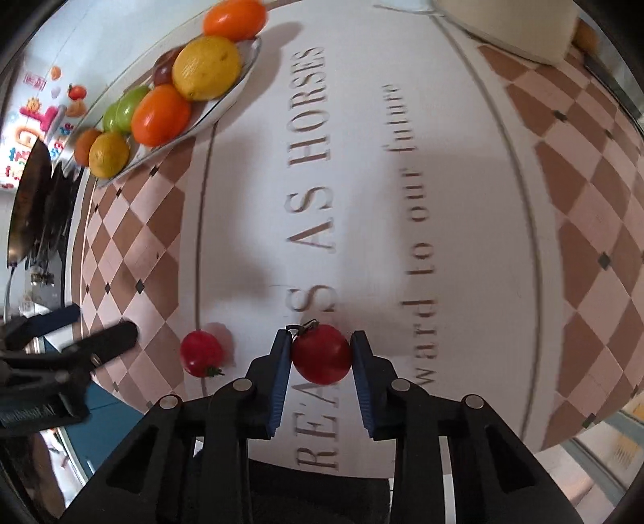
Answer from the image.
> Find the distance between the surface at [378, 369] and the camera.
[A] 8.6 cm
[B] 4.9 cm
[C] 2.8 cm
[A]
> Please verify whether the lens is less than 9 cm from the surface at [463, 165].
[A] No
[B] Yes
[A]
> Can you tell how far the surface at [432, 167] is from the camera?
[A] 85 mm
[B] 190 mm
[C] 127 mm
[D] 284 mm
[C]
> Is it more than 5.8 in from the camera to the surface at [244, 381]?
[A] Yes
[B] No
[B]
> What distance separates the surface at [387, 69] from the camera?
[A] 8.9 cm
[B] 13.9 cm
[B]
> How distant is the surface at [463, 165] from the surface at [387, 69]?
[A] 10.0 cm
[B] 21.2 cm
[A]
